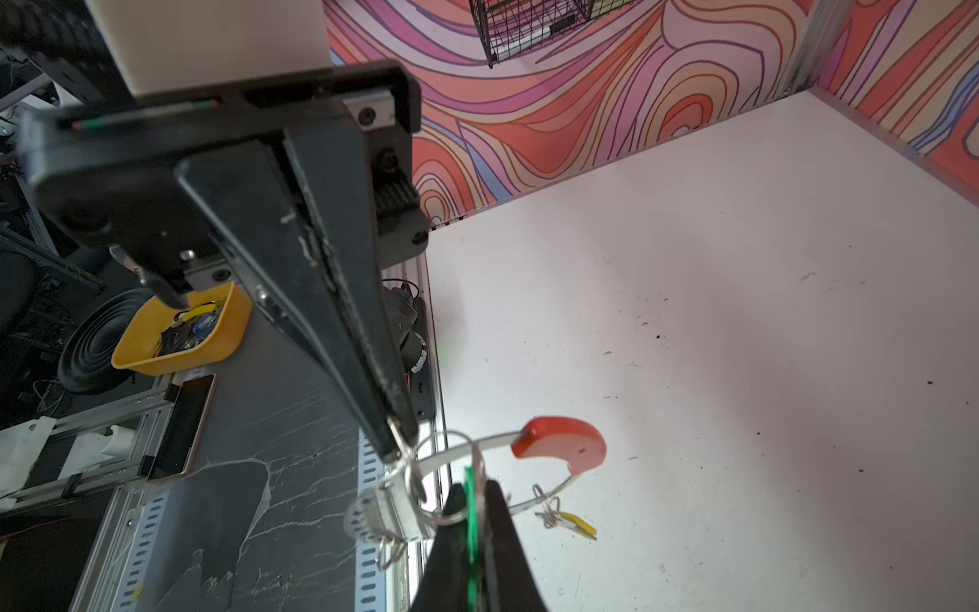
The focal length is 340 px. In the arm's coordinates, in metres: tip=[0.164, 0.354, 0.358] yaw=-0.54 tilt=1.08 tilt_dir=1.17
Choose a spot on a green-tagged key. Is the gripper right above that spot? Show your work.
Green-tagged key: pixel (471, 504)
Going straight down, the gripper lands at: (548, 541)
Gap right in the picture ≈ 0.005 m (measured in the arm's xy plane; from this camera angle, the point appears left of the landing spot)
Gap up in the picture ≈ -0.001 m
Picture right, in the arm's axes = (cos(yaw), sin(yaw)) = (cos(-0.54), sin(-0.54)) = (0.858, -0.514)
Picture up, in the arm's axes = (-sin(yaw), cos(yaw)) = (0.514, 0.858)
Move = gap right * picture right + gap up * picture up = 0.005 * (0.858, -0.514) + (-0.001) * (0.514, 0.858) = (0.004, -0.003) m
Goal = tip + move = (0.164, 0.354) + (0.004, -0.003) = (0.168, 0.351) m
Distance to move = sqrt(0.004^2 + (-0.003)^2) = 0.005 m
Lined up (within 0.02 m)? 0.005 < 0.02, so yes
